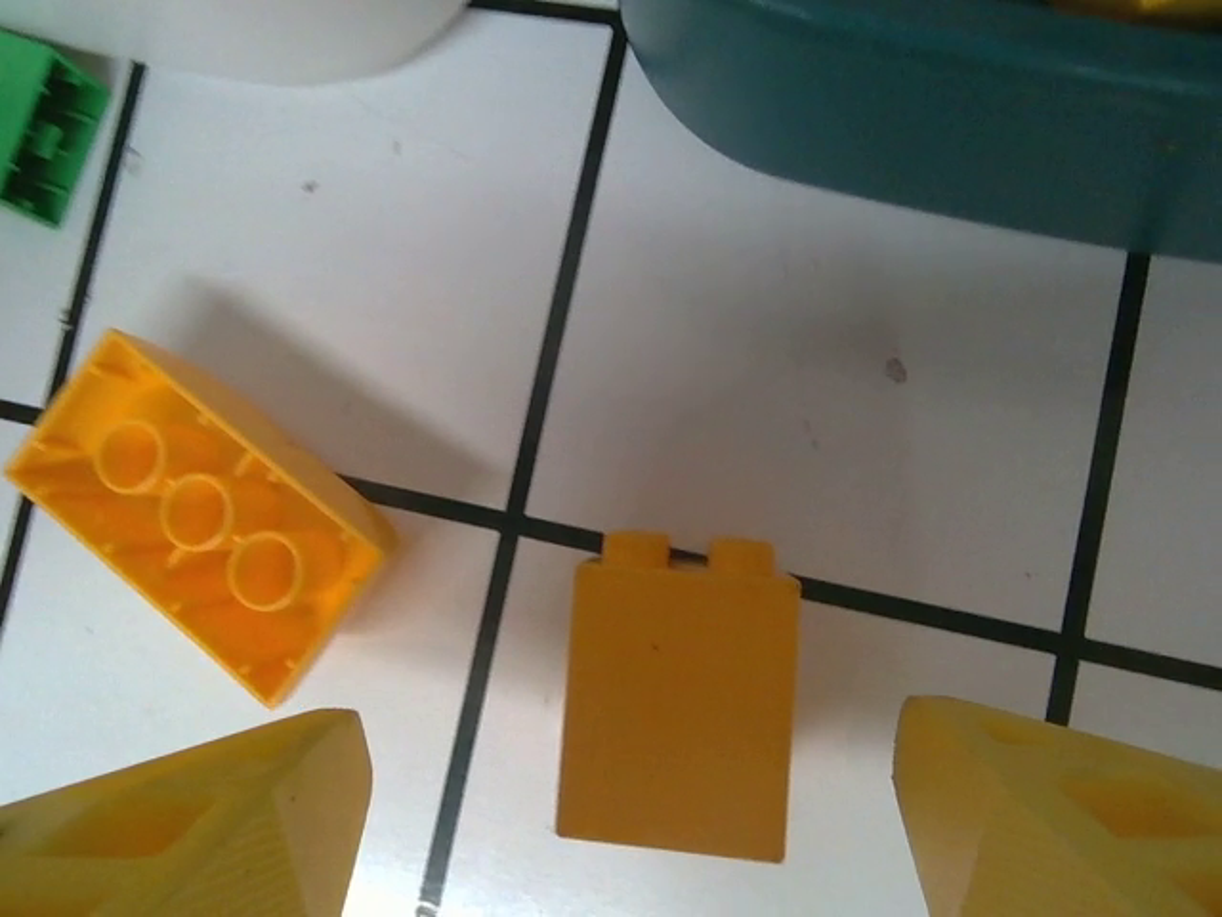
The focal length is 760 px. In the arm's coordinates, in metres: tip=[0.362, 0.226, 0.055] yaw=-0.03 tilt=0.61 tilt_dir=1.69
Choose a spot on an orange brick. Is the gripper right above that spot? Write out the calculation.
Orange brick: at (678, 707)
Where the gripper would land: (635, 726)
Gap right in the picture ~ 0.006 m
Gap up in the picture ~ 0.002 m
Picture right, in the arm's axes = (cos(yaw), sin(yaw)) = (cos(-0.03), sin(-0.03)) = (1.000, -0.030)
Picture up, in the arm's axes = (-sin(yaw), cos(yaw)) = (0.030, 1.000)
Move = gap right * picture right + gap up * picture up = 0.006 * (1.000, -0.030) + 0.002 * (0.030, 1.000) = (0.006, 0.002) m
Goal = tip + move = (0.362, 0.226) + (0.006, 0.002) = (0.368, 0.228) m
Length of the move = sqrt(0.006**2 + 0.002**2) = 0.006 m
Lined up (within 0.02 m)? 0.006 < 0.02, so yes
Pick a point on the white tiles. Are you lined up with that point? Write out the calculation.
White tiles: at (820, 362)
Where the gripper would land: (635, 726)
Gap right in the picture ~ 0.032 m
Gap up in the picture ~ 0.058 m
Picture right, in the arm's axes = (cos(yaw), sin(yaw)) = (cos(-0.03), sin(-0.03)) = (1.000, -0.030)
Picture up, in the arm's axes = (-sin(yaw), cos(yaw)) = (0.030, 1.000)
Move = gap right * picture right + gap up * picture up = 0.032 * (1.000, -0.030) + 0.058 * (0.030, 1.000) = (0.034, 0.057) m
Goal = tip + move = (0.362, 0.226) + (0.034, 0.057) = (0.396, 0.283) m
Length of the move = sqrt(0.034**2 + 0.057**2) = 0.066 m
Lined up (within 0.02 m)? 0.066 >= 0.02, so no
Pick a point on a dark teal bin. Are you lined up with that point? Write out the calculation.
Dark teal bin: at (936, 107)
Where the gripper would land: (635, 726)
Gap right in the picture ~ 0.039 m
Gap up in the picture ~ 0.073 m
Picture right, in the arm's axes = (cos(yaw), sin(yaw)) = (cos(-0.03), sin(-0.03)) = (1.000, -0.030)
Picture up, in the arm's axes = (-sin(yaw), cos(yaw)) = (0.030, 1.000)
Move = gap right * picture right + gap up * picture up = 0.039 * (1.000, -0.030) + 0.073 * (0.030, 1.000) = (0.041, 0.072) m
Goal = tip + move = (0.362, 0.226) + (0.041, 0.072) = (0.403, 0.298) m
Length of the move = sqrt(0.041**2 + 0.072**2) = 0.083 m
Lined up (within 0.02 m)? 0.083 >= 0.02, so no
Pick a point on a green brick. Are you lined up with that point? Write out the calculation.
Green brick: at (42, 127)
Where the gripper would land: (635, 726)
Gap right in the picture ~ -0.116 m
Gap up in the picture ~ 0.110 m
Picture right, in the arm's axes = (cos(yaw), sin(yaw)) = (cos(-0.03), sin(-0.03)) = (1.000, -0.030)
Picture up, in the arm's axes = (-sin(yaw), cos(yaw)) = (0.030, 1.000)
Move = gap right * picture right + gap up * picture up = -0.116 * (1.000, -0.030) + 0.110 * (0.030, 1.000) = (-0.113, 0.113) m
Goal = tip + move = (0.362, 0.226) + (-0.113, 0.113) = (0.249, 0.339) m
Length of the move = sqrt((-0.113)**2 + 0.113**2) = 0.160 m
Lined up (within 0.02 m)? 0.160 >= 0.02, so no
